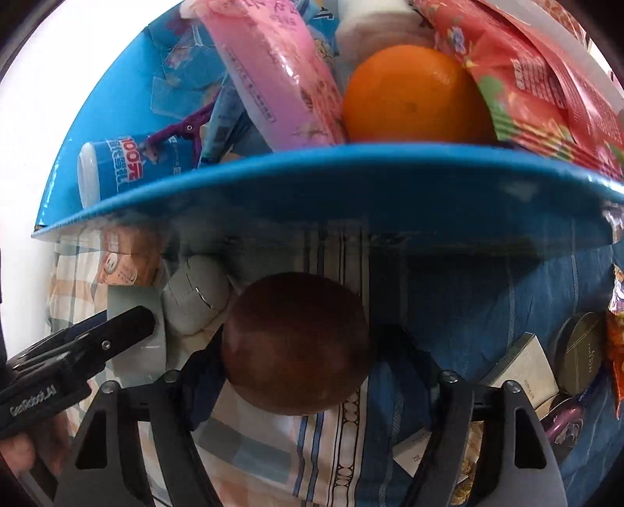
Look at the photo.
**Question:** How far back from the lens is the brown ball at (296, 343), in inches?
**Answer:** 3.2 inches.

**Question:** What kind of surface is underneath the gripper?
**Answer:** It is a surface covered with patterned fabric, partly plaid and striped and partly dark blue.

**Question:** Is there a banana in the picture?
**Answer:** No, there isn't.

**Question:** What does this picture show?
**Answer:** A black gripper holds a round brown object above patterned cloth, next to a blue container filled with an orange fruit, colorful packets and other small items.

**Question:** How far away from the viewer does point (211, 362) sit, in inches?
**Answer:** Its depth is about 3.3 inches.

